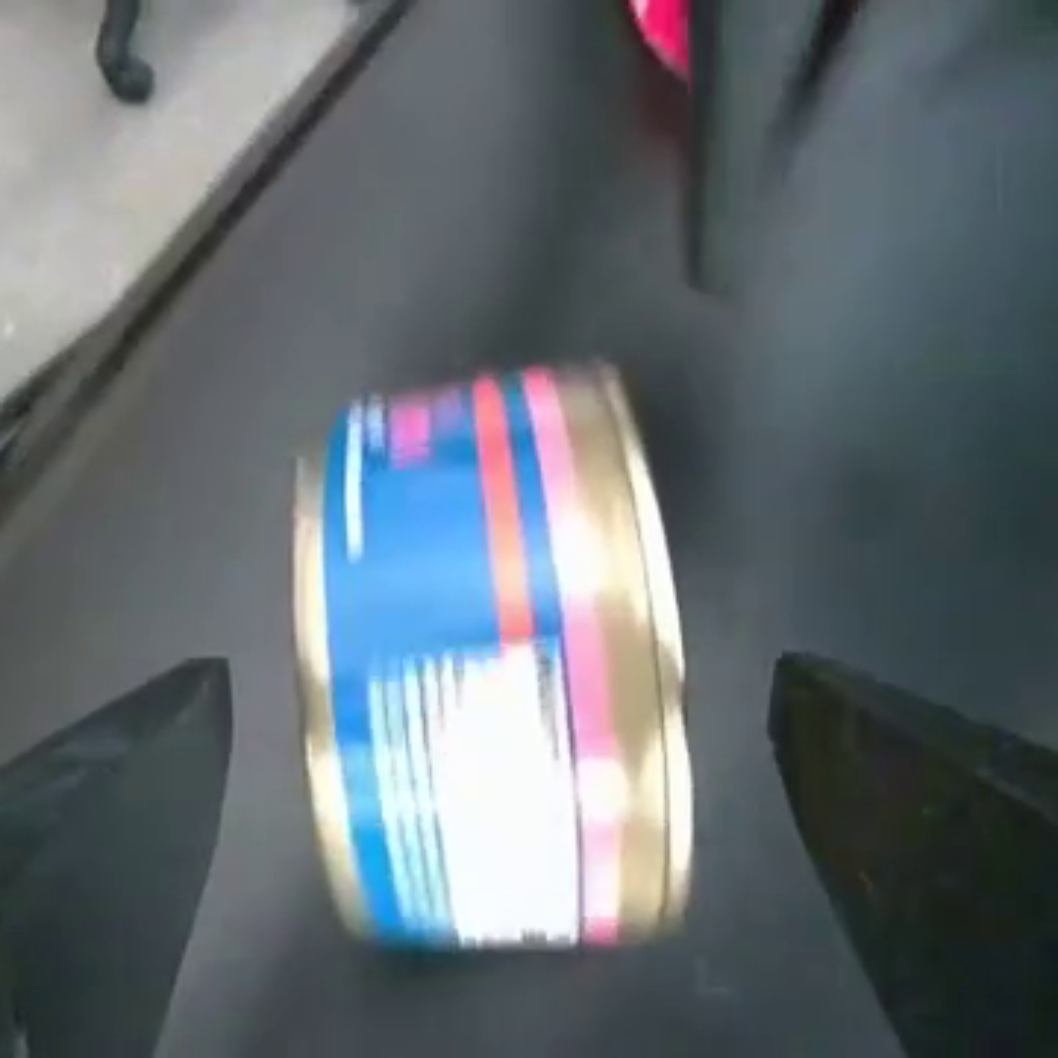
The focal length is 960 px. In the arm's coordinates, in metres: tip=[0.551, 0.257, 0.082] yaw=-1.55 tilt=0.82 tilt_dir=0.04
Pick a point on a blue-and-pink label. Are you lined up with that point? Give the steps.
Blue-and-pink label: at (495, 709)
Where the gripper would land if lowered straight down: (511, 696)
Gap right in the picture ≈ -0.001 m
Gap up in the picture ≈ -0.001 m
Picture right, in the arm's axes = (cos(yaw), sin(yaw)) = (cos(-1.55), sin(-1.55)) = (0.021, -1.000)
Picture up, in the arm's axes = (-sin(yaw), cos(yaw)) = (1.000, 0.021)
Move = gap right · picture right + gap up · picture up = -0.001 · (0.021, -1.000) + (-0.001) · (1.000, 0.021) = (-0.001, 0.001) m
Target = tip + move = (0.551, 0.257) + (-0.001, 0.001) = (0.550, 0.258) m
Distance to move = √((-0.001)² + 0.001²) = 0.001 m
Lined up (within 0.02 m)? 0.001 < 0.02, so yes
